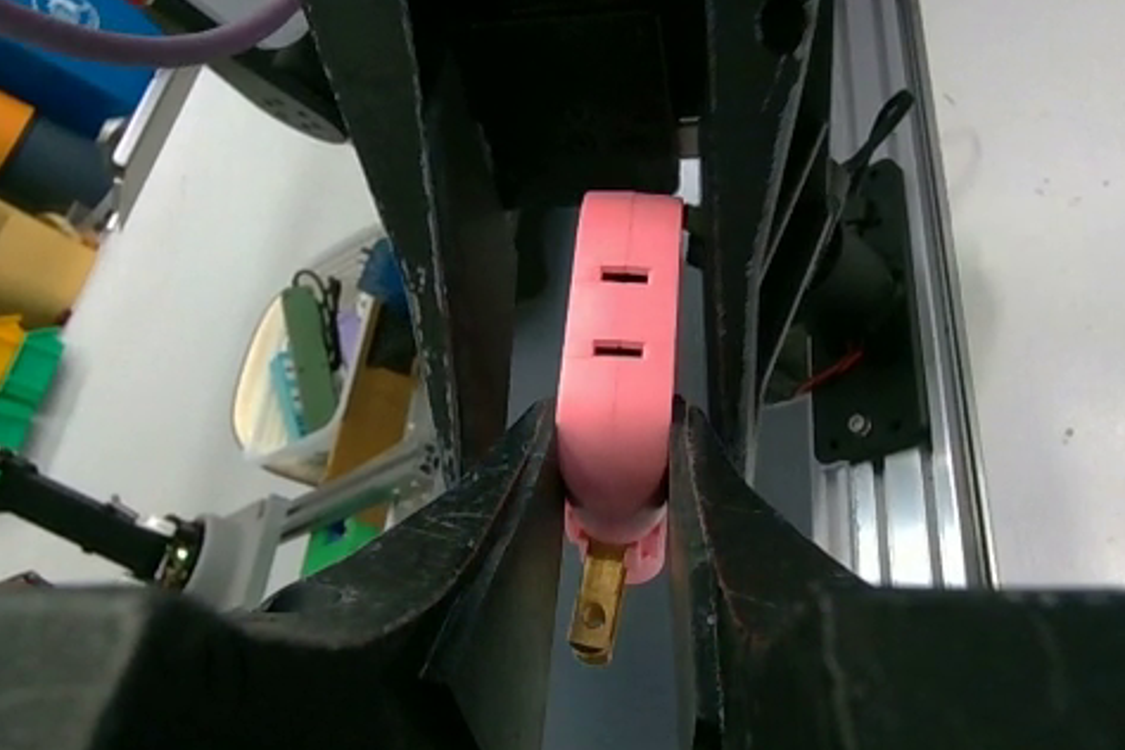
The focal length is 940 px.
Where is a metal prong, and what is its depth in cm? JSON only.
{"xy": [596, 611], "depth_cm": 13.9}
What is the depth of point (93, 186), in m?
2.543
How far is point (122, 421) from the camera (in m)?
1.845
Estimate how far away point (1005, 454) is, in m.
0.468
